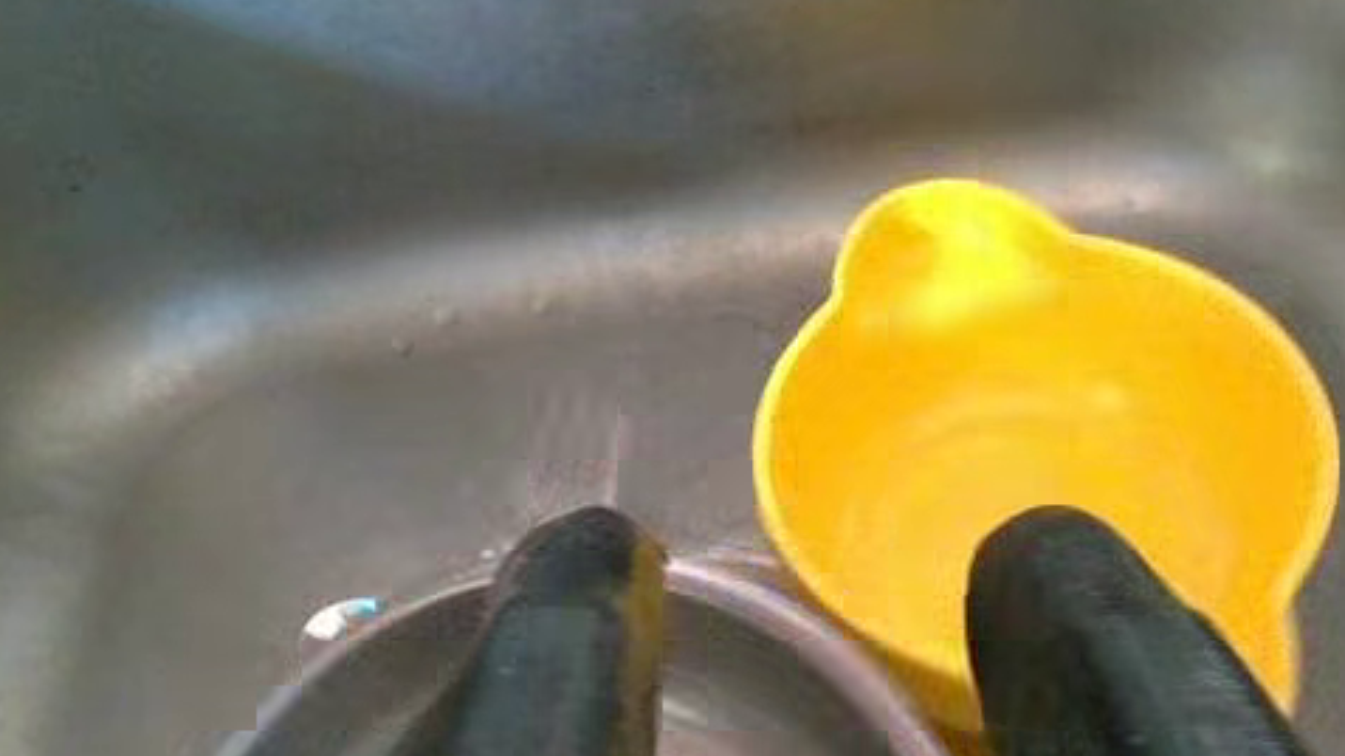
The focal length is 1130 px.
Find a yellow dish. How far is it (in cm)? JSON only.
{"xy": [999, 362], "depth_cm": 23.0}
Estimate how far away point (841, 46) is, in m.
0.271
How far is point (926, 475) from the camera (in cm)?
22.2
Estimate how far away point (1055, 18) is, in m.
0.268
